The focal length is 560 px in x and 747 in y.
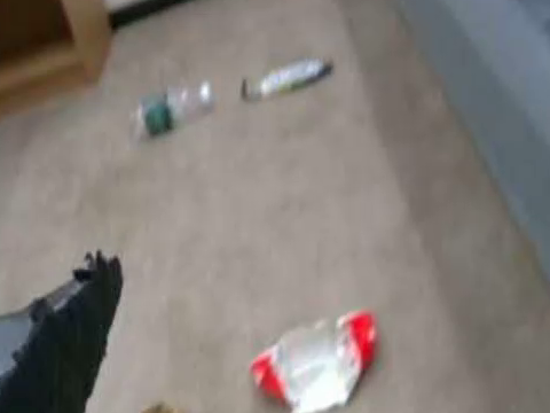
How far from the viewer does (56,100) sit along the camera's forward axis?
1573 millimetres

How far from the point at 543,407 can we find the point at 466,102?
1.348 feet

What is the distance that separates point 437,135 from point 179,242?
46.7 centimetres

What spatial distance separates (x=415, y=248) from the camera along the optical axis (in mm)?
796

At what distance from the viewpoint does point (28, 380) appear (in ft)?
0.275

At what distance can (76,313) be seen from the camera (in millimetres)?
98

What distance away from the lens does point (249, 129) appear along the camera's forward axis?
1177 mm

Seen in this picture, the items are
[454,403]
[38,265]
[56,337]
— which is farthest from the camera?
[38,265]

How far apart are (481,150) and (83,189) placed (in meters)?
0.794

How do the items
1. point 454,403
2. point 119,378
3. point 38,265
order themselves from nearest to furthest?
point 454,403
point 119,378
point 38,265

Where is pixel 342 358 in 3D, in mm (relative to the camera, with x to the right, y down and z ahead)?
(81, 137, 655)

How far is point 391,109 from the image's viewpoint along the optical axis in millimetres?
1071

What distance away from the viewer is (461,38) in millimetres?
793

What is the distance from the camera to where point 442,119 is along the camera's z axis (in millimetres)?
999

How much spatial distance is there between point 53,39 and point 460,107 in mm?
1240

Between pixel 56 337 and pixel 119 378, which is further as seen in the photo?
pixel 119 378

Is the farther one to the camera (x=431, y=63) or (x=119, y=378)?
(x=431, y=63)

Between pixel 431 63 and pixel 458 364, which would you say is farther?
pixel 431 63

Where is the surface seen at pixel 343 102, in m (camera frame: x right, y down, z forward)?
(0.139, -0.155, 1.143)

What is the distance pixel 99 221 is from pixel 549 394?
0.818 metres

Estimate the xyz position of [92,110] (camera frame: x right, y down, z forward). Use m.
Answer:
(-0.460, -0.178, 1.463)

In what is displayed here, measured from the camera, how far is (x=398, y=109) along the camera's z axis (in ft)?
3.495

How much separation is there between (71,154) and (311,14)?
658 mm
